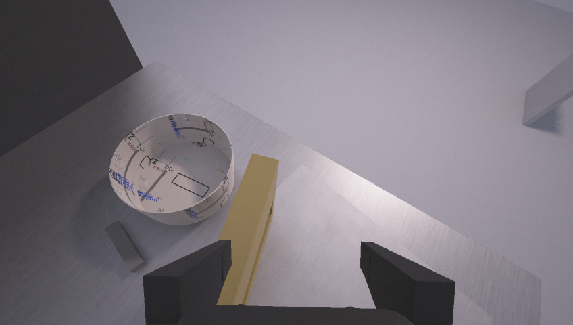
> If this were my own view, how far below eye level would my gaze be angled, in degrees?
59 deg
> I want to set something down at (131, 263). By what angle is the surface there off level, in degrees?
0 deg
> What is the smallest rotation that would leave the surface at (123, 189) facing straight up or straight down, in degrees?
86 deg
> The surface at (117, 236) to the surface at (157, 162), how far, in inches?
5 in
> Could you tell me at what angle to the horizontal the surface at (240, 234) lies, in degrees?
0 deg
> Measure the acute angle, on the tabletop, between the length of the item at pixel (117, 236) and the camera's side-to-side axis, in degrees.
46 deg
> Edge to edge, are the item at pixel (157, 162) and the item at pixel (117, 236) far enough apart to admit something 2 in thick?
no
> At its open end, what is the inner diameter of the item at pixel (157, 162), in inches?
6 in
